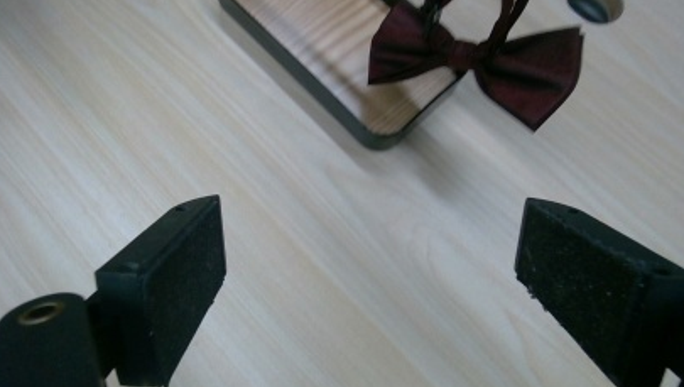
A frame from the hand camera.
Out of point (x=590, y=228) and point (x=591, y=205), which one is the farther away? point (x=591, y=205)
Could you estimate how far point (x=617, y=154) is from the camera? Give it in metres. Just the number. 0.278
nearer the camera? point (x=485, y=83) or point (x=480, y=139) point (x=485, y=83)
